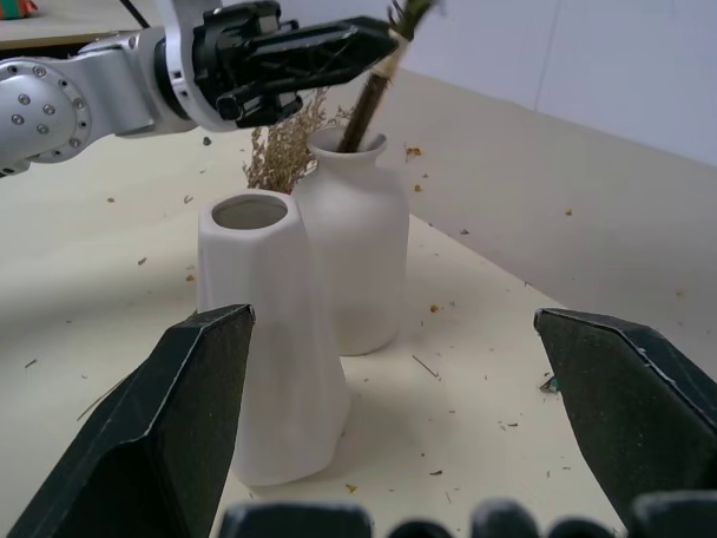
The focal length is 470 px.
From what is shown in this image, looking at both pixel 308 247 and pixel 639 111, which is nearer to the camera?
pixel 308 247

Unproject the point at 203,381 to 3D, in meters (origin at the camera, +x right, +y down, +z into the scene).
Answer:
(-0.024, 0.018, 0.073)

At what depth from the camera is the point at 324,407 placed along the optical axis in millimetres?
224

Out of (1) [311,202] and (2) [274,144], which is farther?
(2) [274,144]

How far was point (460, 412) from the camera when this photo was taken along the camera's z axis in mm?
278

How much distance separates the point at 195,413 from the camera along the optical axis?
0.069 m

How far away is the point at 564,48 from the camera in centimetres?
65.1

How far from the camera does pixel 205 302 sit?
0.190m

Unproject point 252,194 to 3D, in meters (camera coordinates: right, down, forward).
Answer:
(-0.044, -0.032, 0.197)

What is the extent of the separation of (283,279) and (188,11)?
159 mm

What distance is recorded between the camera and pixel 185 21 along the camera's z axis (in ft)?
0.785

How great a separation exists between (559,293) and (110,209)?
0.436 meters

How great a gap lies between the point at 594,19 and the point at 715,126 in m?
0.204

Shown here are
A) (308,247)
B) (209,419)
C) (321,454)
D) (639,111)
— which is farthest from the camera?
(639,111)

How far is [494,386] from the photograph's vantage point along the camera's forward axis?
0.295 metres

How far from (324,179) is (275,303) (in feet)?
0.339

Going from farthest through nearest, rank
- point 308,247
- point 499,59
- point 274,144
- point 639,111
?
point 499,59 → point 639,111 → point 274,144 → point 308,247

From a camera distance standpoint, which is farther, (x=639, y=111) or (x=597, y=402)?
(x=639, y=111)

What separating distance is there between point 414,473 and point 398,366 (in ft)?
0.248

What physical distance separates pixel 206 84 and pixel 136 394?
0.222 meters

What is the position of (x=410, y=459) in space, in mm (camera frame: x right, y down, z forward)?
(29, 103, 252)

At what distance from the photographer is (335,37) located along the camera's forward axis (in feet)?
0.711

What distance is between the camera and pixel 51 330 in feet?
1.076
